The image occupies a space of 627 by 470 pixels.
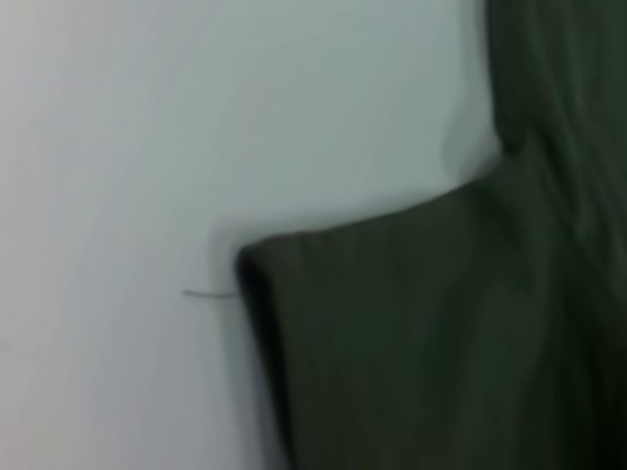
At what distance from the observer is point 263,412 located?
210mm

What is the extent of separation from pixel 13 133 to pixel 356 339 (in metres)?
0.082

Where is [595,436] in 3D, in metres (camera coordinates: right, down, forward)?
(0.067, 0.048, 0.266)

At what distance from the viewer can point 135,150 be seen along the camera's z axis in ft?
0.679

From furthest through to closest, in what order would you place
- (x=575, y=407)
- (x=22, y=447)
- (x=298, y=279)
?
(x=575, y=407) → (x=298, y=279) → (x=22, y=447)

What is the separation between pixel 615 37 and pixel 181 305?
0.647ft

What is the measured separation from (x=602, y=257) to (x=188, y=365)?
128 millimetres

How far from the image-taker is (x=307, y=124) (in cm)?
24.0

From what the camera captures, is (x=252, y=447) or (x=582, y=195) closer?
(x=252, y=447)

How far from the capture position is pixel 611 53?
13.29 inches

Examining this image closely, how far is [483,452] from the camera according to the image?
0.810ft

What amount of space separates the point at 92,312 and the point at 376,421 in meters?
0.067

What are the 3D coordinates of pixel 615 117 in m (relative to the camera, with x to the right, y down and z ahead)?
(0.089, -0.035, 0.324)

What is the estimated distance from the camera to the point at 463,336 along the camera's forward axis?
10.00 inches

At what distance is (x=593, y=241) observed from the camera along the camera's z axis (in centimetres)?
28.2

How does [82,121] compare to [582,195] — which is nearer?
[82,121]

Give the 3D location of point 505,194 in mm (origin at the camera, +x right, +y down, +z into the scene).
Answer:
(48, -10, 273)

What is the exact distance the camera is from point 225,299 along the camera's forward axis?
21.1 centimetres

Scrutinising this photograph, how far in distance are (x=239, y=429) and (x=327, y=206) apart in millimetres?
55

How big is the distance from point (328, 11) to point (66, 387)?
11.5 cm

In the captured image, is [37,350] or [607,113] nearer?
[37,350]

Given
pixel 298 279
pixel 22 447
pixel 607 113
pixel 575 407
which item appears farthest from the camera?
pixel 607 113

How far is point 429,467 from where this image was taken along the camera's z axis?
0.234m
